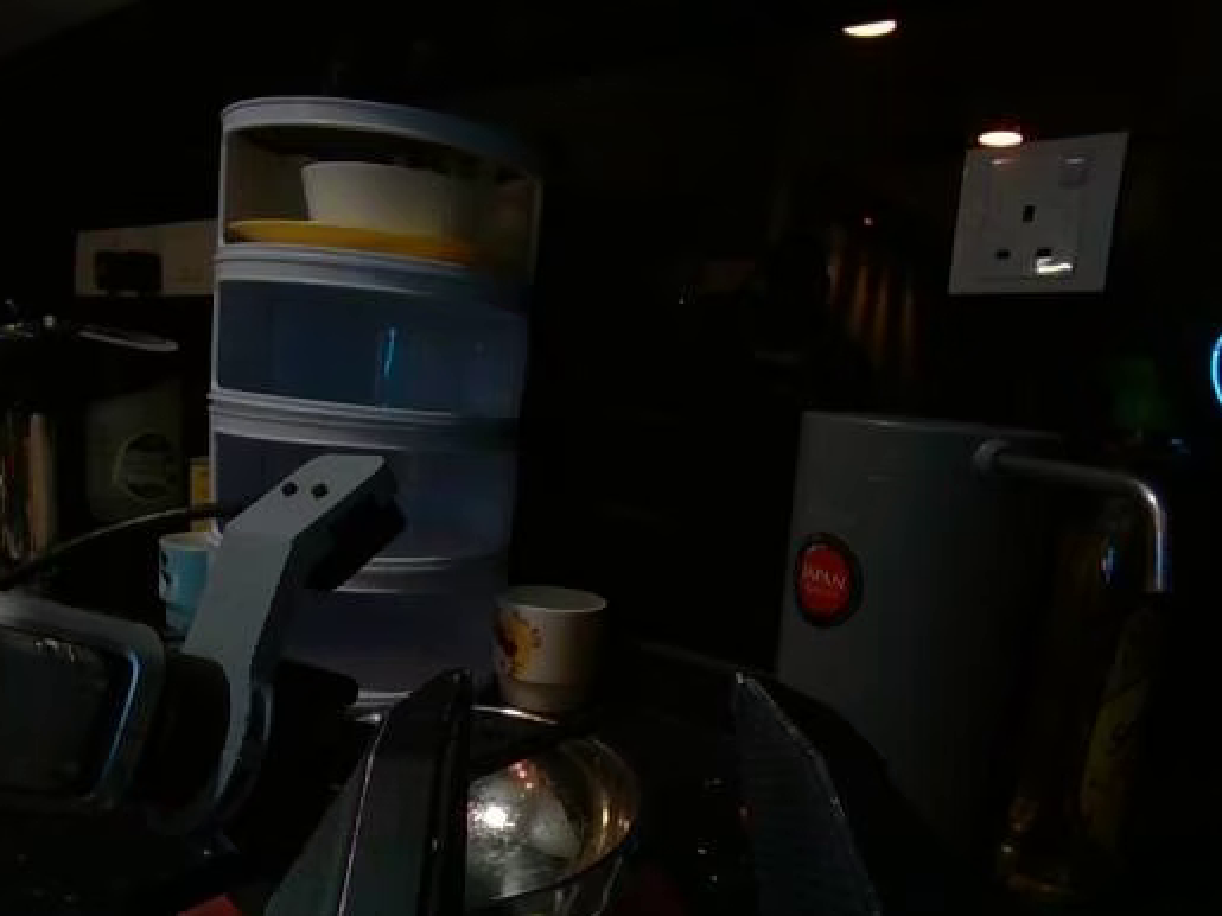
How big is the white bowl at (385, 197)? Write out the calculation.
Real size ≈ 10.4 cm
Endpoints: (305, 187), (465, 207)
Size in the image = sqrt((465 - 305)^2 + (207 - 187)^2) = 161 px
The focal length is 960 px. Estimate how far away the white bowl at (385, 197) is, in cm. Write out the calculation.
Distance = focal length * real size / size in the image = 960 * 10.4 / 161 = 62.0 cm
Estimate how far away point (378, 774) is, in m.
0.087
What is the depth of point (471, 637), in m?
0.699
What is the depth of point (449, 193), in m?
0.625
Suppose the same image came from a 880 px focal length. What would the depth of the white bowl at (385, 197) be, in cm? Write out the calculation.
Distance = focal length * real size / size in the image = 880 * 10.4 / 161 = 56.8 cm
